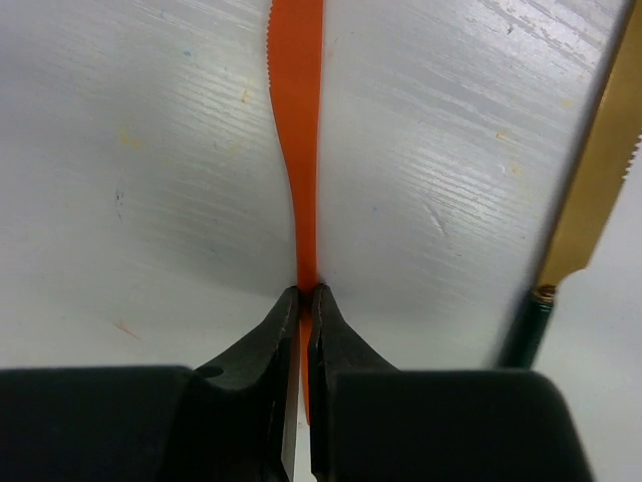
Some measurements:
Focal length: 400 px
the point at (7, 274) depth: 155 mm.
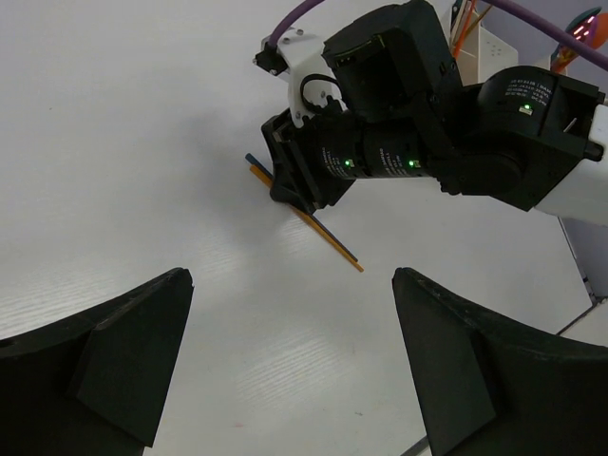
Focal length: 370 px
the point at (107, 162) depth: 366 mm.
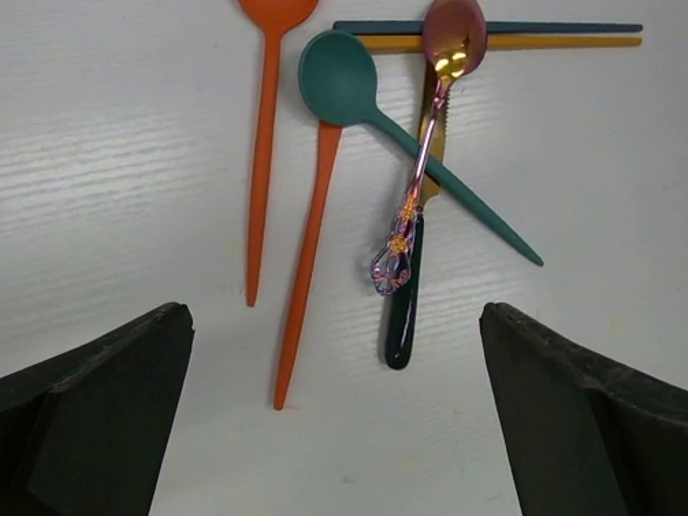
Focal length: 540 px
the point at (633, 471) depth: 71 mm.
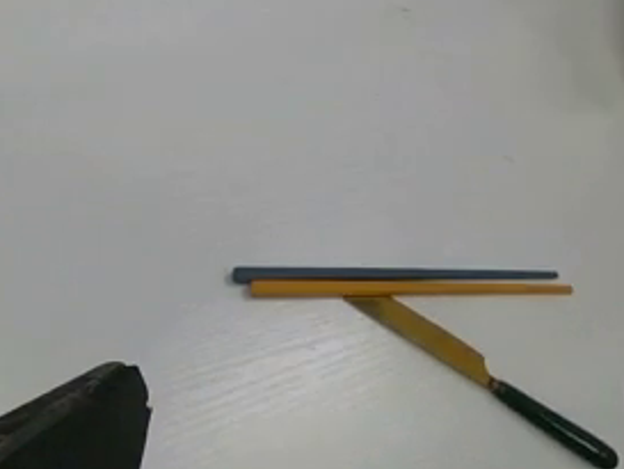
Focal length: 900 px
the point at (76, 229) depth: 427 mm.
